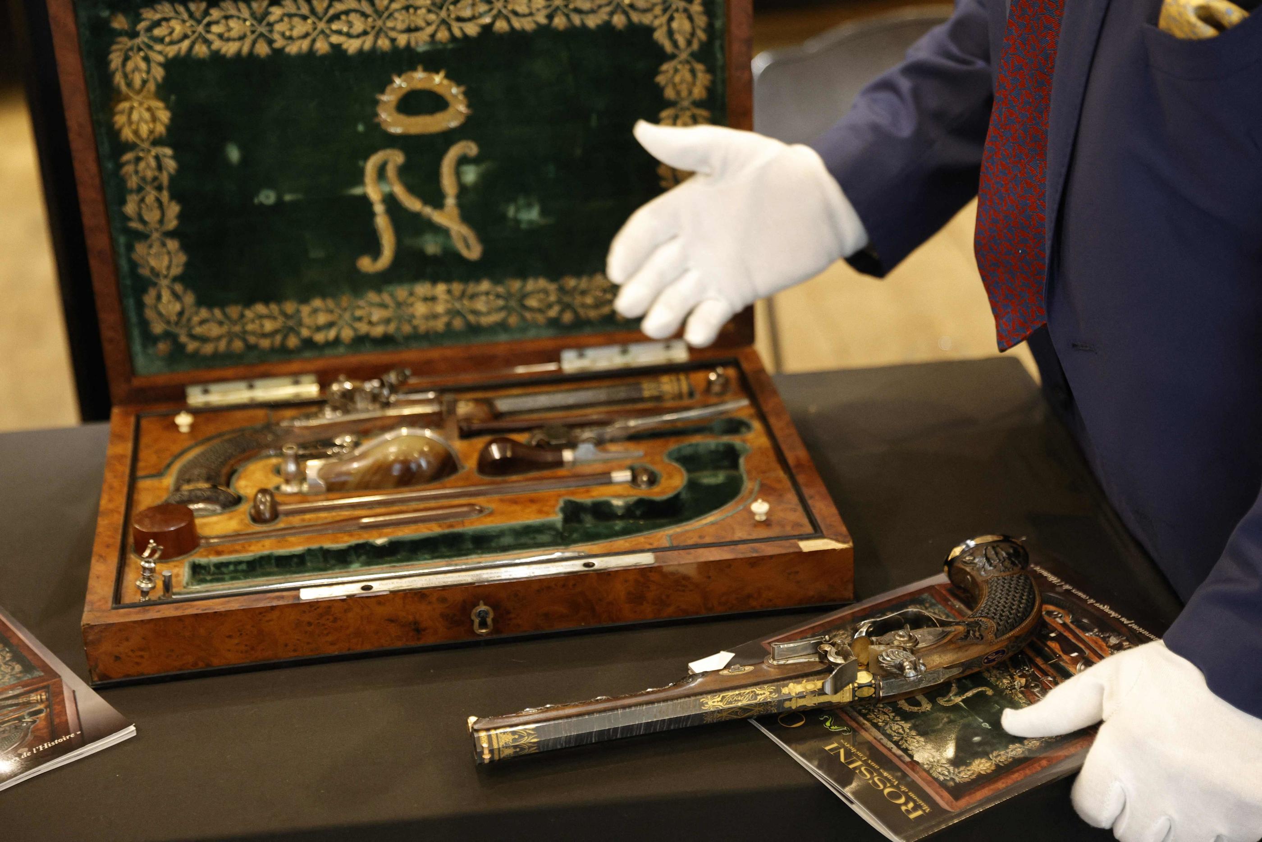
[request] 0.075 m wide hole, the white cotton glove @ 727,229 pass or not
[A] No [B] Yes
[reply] [A] No
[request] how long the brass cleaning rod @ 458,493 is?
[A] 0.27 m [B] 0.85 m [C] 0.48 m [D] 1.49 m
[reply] [A] 0.27 m
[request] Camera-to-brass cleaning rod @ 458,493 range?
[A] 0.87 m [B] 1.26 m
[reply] [B] 1.26 m
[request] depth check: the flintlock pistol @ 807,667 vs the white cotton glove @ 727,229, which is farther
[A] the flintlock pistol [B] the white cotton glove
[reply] [B] the white cotton glove
